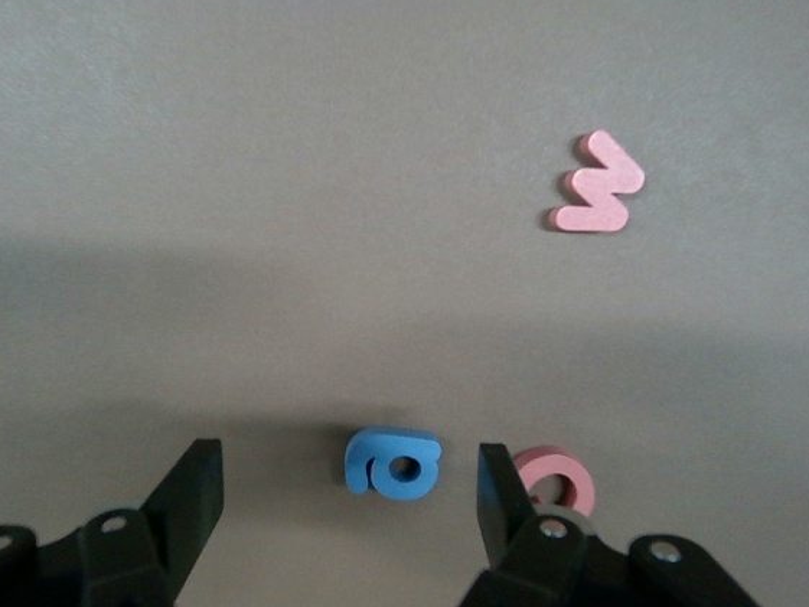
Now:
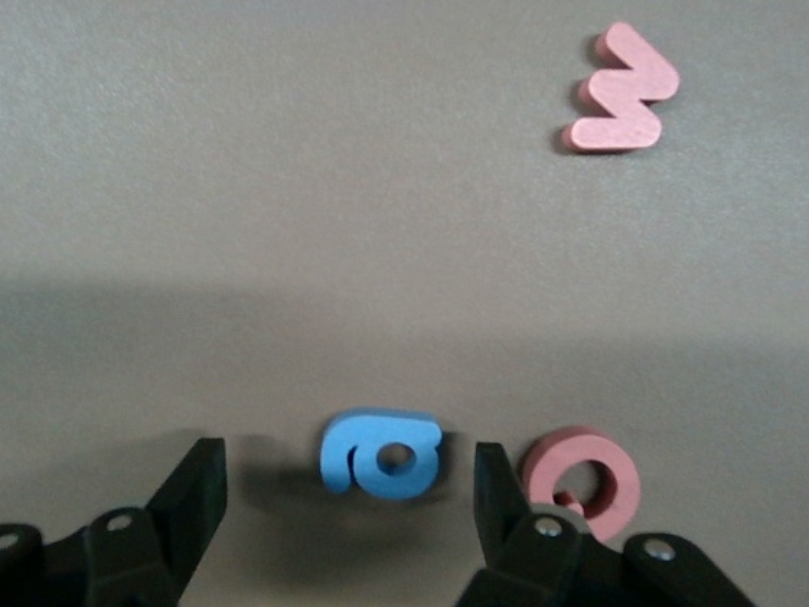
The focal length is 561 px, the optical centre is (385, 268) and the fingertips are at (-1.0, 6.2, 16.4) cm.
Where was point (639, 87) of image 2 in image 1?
[612, 183]
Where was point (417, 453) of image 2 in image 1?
[421, 465]
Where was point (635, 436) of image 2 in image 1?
[595, 455]
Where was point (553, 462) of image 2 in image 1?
[527, 475]
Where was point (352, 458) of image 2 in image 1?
[370, 467]
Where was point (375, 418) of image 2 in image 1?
[389, 437]
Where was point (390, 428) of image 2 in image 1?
[400, 445]
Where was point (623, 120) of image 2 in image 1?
[598, 209]
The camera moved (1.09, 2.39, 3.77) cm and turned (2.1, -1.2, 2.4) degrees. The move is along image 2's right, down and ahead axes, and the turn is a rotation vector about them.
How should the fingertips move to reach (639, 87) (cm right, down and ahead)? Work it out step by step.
Match in image 1: (612, 183)
Lens distortion: small
With the camera's turn undone = (612, 183) rotated by (-2.1, 1.2, -2.4) degrees = (621, 194)
Parallax in y = 194 - 87 = 107 px
Pixels from centre = 194 - 268 = -74 px
Depth = (focal length × move down - pixels from centre × move ahead) / parallax = (561 × 2.39 - (-74) × 3.77) / 107 = (1340.79 - (-278.98)) / 107 = 1619.77 / 107 = 15.1 cm
Right of the camera = (x - centre x) × depth / focal length = (639 - 385) × 15.1 / 561 = 6.8 cm
Down from the camera = (y - centre y) × depth / focal length = (87 - 268) × 15.1 / 561 = -4.9 cm
From the fingertips = (right, down, depth) - fingertips = (6.8, -4.9, 15.1) - (-1.0, 6.2, 16.4) = (7.8, -11.1, -1.3) cm
Would closing now pinch that exact spot? no
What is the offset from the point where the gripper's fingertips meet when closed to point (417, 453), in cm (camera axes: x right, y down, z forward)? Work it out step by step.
Match in image 1: (421, 465)
Lens distortion: small
With the camera's turn undone = (421, 465) rotated by (-2.1, 1.2, -2.4) degrees = (442, 487)
Parallax in y = 487 - 453 = 34 px
Pixels from centre = 487 - 268 = 219 px
Depth = (focal length × move down - pixels from centre × move ahead) / parallax = (561 × 2.39 - 219 × 3.77) / 34 = (1340.79 - 825.63) / 34 = 515.16 / 34 = 15.2 cm
Right of the camera = (x - centre x) × depth / focal length = (417 - 385) × 15.2 / 561 = 0.9 cm
Down from the camera = (y - centre y) × depth / focal length = (453 - 268) × 15.2 / 561 = 5.0 cm
From the fingertips = (right, down, depth) - fingertips = (0.9, 5.0, 15.2) - (-1.0, 6.2, 16.4) = (1.9, -1.2, -1.2) cm
Would closing now pinch that exact spot? maybe
